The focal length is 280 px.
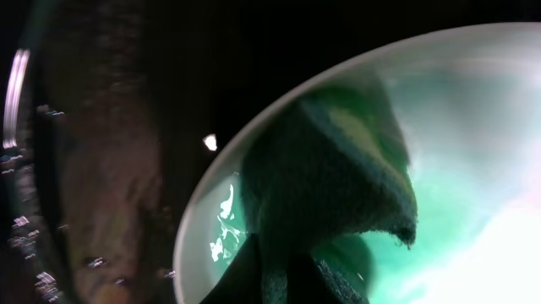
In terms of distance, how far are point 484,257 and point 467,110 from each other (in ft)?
0.213

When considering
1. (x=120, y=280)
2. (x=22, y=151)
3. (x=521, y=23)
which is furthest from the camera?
(x=120, y=280)

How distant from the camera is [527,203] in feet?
0.331

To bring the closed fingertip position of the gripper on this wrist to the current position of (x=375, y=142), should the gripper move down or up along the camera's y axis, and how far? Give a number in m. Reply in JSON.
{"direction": "up", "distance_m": 0.037}

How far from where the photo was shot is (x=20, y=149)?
0.106m

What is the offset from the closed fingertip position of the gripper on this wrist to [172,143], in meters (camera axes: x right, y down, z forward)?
(-0.036, -0.037, 0.006)

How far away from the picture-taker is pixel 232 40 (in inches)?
3.41

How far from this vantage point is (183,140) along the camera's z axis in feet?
0.331

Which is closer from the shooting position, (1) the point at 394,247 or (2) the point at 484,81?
(2) the point at 484,81

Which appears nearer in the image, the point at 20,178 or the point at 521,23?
the point at 521,23

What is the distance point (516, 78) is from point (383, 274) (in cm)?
8.8

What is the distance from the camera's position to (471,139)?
0.093 meters

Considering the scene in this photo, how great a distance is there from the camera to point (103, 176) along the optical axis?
4.28 inches

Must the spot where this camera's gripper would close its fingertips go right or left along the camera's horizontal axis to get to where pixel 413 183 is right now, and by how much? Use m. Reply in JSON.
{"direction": "right", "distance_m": 0.053}

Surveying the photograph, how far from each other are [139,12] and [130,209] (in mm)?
76

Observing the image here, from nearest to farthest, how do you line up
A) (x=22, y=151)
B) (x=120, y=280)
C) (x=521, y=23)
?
(x=521, y=23) < (x=22, y=151) < (x=120, y=280)

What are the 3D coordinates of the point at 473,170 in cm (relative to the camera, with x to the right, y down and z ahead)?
(7.2, 0.6, 9.7)

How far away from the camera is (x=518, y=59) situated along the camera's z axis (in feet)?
0.272

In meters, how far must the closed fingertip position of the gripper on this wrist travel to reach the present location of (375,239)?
0.045

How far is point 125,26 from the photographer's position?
0.087m

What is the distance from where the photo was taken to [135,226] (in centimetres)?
11.8

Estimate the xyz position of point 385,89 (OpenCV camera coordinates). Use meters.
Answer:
(0.037, -0.020, 0.089)

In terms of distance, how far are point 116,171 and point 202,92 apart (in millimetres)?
49

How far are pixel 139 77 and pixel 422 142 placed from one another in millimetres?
99

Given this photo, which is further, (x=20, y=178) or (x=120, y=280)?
(x=120, y=280)

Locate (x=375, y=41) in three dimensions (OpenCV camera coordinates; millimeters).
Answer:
(32, -34, 84)

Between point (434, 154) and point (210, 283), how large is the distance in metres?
0.105
